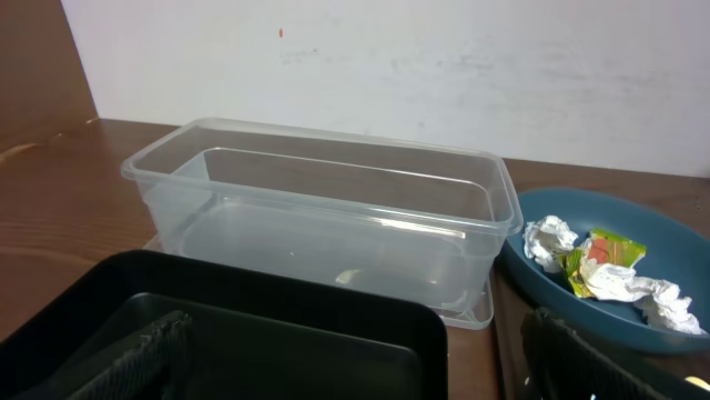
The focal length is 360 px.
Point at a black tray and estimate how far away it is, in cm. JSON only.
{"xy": [300, 339], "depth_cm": 28.3}
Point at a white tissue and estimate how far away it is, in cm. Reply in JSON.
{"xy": [548, 237], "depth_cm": 36.0}
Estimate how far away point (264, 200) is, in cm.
27.4
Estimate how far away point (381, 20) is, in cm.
53.2
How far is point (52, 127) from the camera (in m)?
0.584
